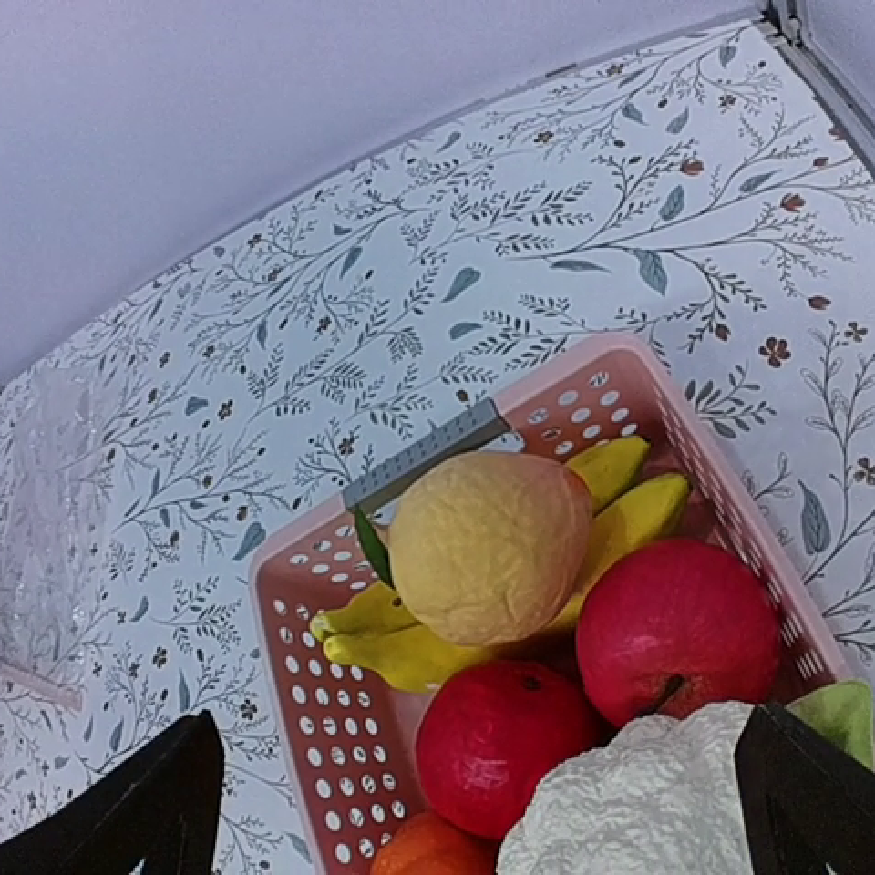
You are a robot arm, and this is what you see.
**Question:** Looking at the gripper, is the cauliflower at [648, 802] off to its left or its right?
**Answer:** Right.

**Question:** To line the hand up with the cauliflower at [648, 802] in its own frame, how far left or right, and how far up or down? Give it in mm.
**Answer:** Right by 46 mm, down by 61 mm.

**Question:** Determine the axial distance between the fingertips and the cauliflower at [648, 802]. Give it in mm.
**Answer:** Roughly 23 mm.

